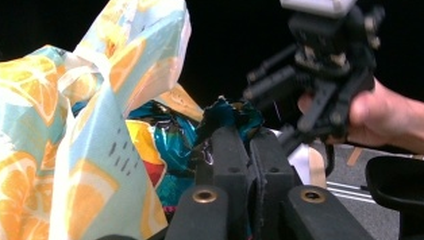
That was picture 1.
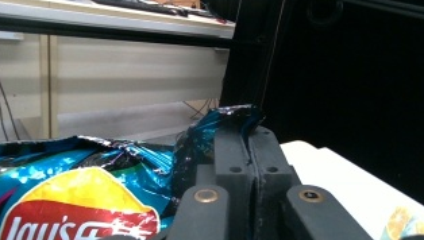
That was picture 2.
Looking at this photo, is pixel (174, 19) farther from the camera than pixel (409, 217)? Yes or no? Yes.
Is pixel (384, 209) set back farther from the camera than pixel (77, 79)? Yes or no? No.
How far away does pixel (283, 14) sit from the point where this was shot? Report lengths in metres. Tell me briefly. About 1.357 meters.
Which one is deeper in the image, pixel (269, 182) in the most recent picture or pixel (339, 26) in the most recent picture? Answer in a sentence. I'd go with pixel (339, 26) in the most recent picture.
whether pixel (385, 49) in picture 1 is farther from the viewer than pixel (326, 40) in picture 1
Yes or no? Yes.
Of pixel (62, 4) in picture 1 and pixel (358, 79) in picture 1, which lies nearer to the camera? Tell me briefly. Pixel (358, 79) in picture 1, I think.
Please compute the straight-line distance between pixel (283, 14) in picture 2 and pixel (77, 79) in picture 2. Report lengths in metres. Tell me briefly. Straight line: 0.987 meters.
